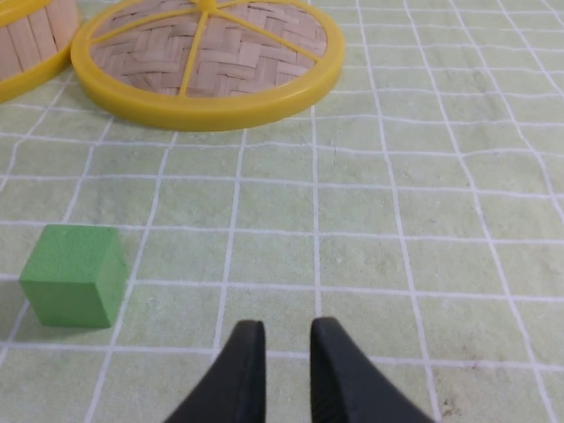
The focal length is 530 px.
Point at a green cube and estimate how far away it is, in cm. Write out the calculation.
Location: (74, 275)
Opposite edges: (21, 274), (127, 278)
Apparent span = √((127 − 21)² + (278 − 274)²) = 106 px
Physical span ≈ 5.1 cm
Distance from the camera = focal length × physical span ÷ apparent span = 530 × 5.1 ÷ 106 = 25.5 cm
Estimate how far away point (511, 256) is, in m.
0.286
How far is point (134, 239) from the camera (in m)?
0.296
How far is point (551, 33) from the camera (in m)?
0.475
